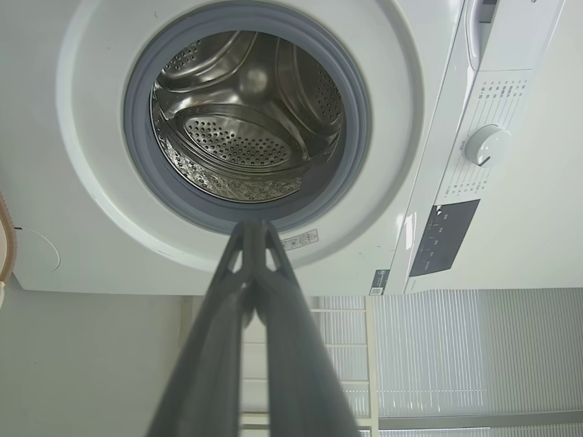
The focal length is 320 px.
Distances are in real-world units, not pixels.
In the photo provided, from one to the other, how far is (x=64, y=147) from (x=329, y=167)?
383 mm

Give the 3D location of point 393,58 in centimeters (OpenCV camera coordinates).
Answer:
(12.3, -19.5, 39.2)

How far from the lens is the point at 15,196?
462 millimetres

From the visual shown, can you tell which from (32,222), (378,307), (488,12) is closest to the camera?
(488,12)

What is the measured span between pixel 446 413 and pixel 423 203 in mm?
1772

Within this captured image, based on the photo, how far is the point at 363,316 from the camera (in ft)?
7.208

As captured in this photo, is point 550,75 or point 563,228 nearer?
point 550,75

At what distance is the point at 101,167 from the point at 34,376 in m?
0.544

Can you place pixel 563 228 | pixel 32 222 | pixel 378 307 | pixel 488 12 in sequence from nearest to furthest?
pixel 488 12, pixel 32 222, pixel 563 228, pixel 378 307

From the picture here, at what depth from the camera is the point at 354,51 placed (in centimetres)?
39.0

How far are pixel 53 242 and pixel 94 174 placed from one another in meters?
0.163

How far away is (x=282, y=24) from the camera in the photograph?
1.215 ft

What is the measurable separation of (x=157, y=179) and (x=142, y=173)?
22mm

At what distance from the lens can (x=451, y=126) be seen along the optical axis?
1.447ft

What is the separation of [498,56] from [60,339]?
3.338 ft

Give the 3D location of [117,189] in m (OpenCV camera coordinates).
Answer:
(-0.273, -0.044, 0.480)

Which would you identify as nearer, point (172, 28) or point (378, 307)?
point (172, 28)

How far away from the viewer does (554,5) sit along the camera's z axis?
0.370 m

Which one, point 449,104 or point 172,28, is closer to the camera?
point 172,28

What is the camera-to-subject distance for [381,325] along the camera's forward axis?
2.124 m

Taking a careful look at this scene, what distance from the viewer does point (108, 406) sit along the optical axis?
3.190ft

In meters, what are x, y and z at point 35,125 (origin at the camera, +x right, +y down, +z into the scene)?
(-0.348, -0.126, 0.399)

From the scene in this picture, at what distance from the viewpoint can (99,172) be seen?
46.0 cm
